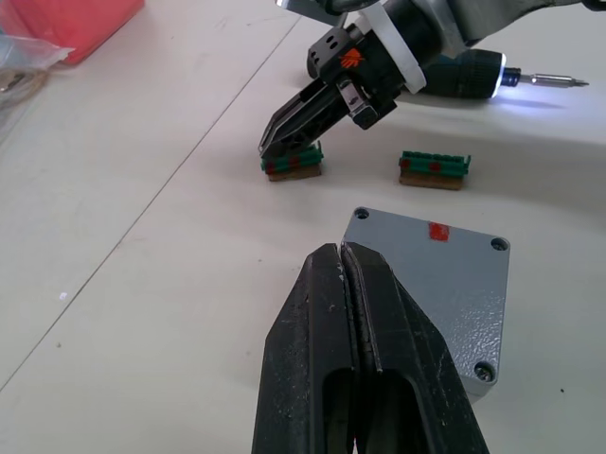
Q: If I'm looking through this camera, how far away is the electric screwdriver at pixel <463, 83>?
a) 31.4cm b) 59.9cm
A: a
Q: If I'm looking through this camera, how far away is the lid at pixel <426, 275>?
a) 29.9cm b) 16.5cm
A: b
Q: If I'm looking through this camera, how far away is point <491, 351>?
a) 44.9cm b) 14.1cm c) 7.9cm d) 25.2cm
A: b
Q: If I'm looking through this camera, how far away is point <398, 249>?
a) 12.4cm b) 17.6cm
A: b
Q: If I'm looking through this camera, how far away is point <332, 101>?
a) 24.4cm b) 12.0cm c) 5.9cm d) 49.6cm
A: a
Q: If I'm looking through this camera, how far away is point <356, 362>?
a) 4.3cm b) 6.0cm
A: b
